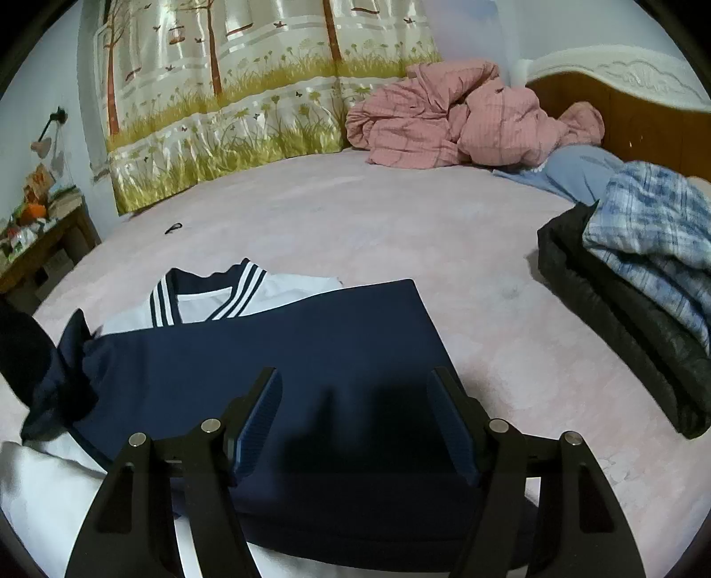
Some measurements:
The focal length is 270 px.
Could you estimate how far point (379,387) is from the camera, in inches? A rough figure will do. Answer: 7
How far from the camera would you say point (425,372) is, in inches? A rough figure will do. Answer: 7
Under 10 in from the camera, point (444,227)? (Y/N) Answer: N
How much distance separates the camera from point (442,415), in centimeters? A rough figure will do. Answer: 9
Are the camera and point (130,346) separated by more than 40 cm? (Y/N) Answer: N
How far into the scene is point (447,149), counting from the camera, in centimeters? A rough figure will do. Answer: 65
